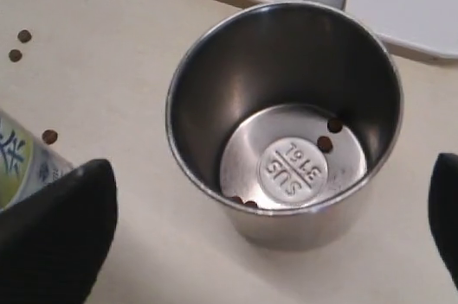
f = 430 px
| the mug near (x=283, y=104) depth from viewpoint | 24 cm |
| true width of the mug near (x=283, y=104) | 8 cm |
